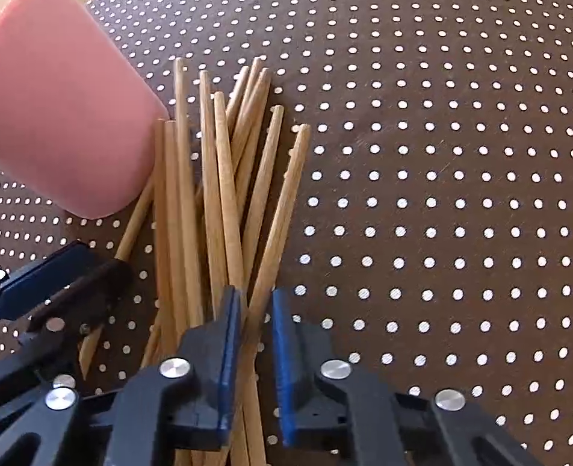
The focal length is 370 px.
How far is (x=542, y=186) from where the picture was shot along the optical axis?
135mm

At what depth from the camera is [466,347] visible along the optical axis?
0.406 ft

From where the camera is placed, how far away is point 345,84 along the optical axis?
0.563 ft

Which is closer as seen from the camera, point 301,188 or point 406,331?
point 406,331

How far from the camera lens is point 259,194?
0.501 feet

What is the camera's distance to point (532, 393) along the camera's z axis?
11.1 cm

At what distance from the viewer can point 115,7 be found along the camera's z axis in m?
0.247

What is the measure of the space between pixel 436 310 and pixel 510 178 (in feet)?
0.222

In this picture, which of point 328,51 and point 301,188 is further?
point 328,51

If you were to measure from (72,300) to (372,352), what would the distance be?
0.120 m

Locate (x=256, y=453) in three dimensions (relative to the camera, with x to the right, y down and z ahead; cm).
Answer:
(-0.9, 8.1, 11.9)

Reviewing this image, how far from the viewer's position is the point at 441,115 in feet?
0.511

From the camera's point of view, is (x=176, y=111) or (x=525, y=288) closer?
(x=525, y=288)

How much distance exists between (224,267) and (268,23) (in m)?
0.151

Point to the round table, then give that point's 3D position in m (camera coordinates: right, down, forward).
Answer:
(493, 134), at (0.096, -0.043, 0.147)

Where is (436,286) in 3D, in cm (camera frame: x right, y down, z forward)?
(5.7, 2.1, 13.4)

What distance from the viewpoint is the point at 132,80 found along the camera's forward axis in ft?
0.497

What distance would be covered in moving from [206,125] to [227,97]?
30mm
